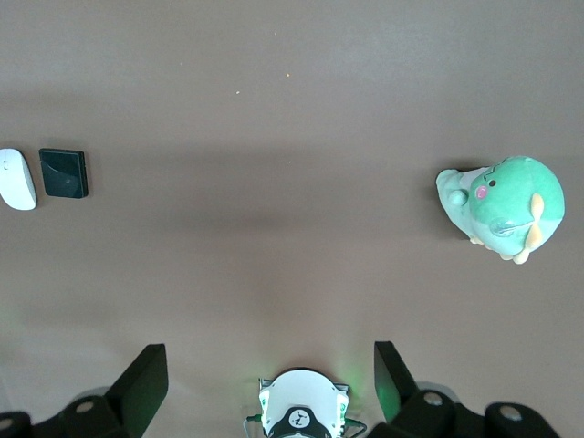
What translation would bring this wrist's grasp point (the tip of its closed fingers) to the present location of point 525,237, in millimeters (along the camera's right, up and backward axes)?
(285, 39, -252)

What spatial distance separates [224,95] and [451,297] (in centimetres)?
53.3

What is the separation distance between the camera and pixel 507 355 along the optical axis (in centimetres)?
67.7

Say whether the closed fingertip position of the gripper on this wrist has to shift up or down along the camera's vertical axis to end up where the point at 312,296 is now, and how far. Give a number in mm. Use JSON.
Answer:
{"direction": "down", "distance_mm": 84}

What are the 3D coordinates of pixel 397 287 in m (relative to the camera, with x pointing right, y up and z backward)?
(0.190, -0.124, -0.649)

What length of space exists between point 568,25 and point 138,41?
2.066 ft

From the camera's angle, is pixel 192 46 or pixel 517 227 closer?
pixel 517 227

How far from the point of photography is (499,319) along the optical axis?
2.143ft

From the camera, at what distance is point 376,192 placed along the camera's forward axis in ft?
1.948

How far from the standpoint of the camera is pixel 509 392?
0.706m

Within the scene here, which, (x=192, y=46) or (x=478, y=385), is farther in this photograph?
(x=478, y=385)

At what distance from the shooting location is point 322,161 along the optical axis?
585 mm

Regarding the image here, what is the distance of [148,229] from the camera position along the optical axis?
0.653 meters

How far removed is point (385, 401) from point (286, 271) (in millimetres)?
533

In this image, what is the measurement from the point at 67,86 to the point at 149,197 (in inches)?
8.68

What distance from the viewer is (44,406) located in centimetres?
83.2

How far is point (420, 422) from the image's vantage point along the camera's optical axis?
94 mm

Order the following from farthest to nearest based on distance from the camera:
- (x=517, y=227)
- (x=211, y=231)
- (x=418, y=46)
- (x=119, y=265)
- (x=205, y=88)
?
(x=119, y=265) → (x=211, y=231) → (x=205, y=88) → (x=418, y=46) → (x=517, y=227)

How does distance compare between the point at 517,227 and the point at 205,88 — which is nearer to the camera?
the point at 517,227

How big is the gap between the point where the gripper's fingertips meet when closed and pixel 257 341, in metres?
0.586

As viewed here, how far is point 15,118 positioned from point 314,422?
0.747 metres

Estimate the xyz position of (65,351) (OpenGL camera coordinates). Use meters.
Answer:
(-0.503, -0.289, -0.769)

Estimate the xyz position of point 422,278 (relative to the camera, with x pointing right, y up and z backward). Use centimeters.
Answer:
(23.4, -10.6, -63.9)

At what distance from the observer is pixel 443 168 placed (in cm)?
57.1

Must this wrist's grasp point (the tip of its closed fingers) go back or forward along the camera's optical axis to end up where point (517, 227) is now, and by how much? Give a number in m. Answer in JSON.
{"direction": "forward", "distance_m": 0.249}

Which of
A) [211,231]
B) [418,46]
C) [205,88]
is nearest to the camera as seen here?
[418,46]

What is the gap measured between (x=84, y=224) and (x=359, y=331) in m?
0.563
